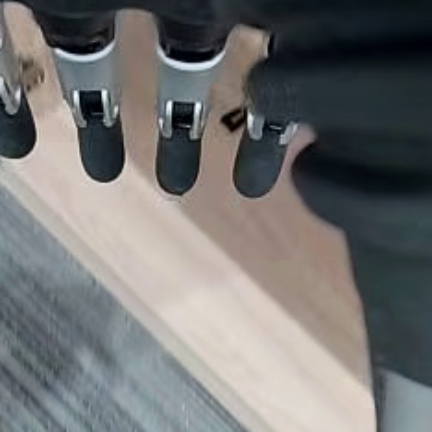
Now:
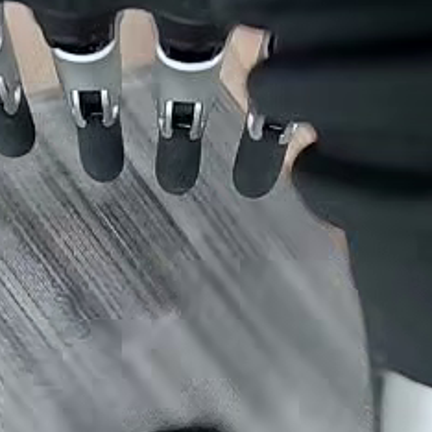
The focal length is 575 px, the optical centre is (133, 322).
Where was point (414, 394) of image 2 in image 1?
on the gripper
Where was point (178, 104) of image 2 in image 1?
on the gripper
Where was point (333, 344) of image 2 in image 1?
[134, 421]
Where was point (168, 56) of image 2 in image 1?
on the gripper
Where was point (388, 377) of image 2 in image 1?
on the gripper
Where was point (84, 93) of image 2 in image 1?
on the gripper
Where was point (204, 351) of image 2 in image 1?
out of view
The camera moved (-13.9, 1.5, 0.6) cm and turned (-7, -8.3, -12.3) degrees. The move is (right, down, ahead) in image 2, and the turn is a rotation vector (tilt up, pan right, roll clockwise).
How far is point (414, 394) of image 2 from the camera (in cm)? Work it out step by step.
Same point in image 1: it moves with the camera, so can't triangulate
Estimated depth ≈ 7.3 cm
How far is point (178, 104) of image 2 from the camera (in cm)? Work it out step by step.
Same point in image 1: it moves with the camera, so can't triangulate
Estimated depth ≈ 15.3 cm
